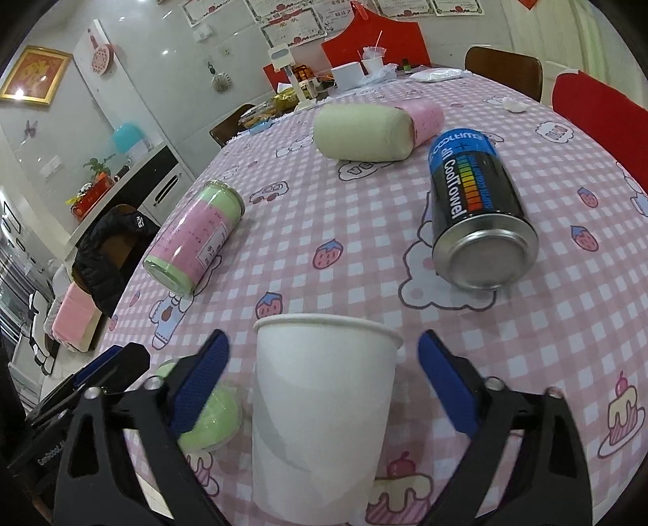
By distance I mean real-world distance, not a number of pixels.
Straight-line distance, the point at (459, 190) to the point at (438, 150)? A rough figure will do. 65 millimetres.
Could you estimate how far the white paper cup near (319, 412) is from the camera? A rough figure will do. 77 millimetres.
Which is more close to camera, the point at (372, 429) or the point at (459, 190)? The point at (372, 429).
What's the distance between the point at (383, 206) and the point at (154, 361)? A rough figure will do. 285 millimetres.
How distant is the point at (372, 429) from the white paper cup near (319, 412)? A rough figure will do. 24 millimetres.
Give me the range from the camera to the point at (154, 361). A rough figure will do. 208 millimetres.
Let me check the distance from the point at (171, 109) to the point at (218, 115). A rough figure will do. 319 millimetres.
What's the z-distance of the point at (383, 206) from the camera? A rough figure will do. 226 millimetres.
